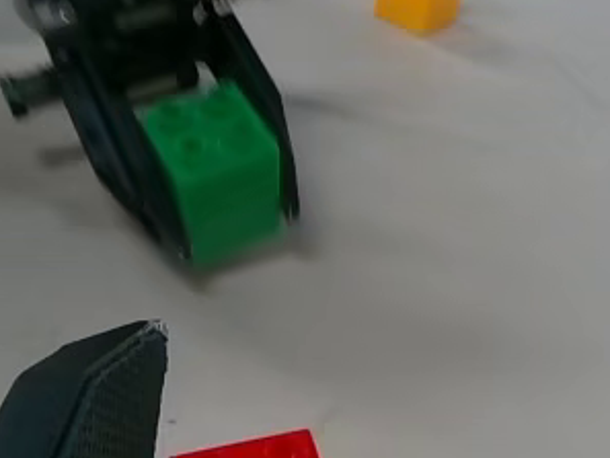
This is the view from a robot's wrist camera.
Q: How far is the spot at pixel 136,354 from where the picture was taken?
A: It's about 90 mm away.
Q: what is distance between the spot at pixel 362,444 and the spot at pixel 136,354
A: They're about 144 mm apart.
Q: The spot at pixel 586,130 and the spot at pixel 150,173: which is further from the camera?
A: I'd go with the spot at pixel 586,130.
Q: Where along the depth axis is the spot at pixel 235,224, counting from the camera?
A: The camera is 258 mm from the spot at pixel 235,224.
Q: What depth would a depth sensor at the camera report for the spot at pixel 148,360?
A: Roughly 95 mm from the viewpoint.
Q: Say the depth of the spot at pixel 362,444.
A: The camera is 222 mm from the spot at pixel 362,444.
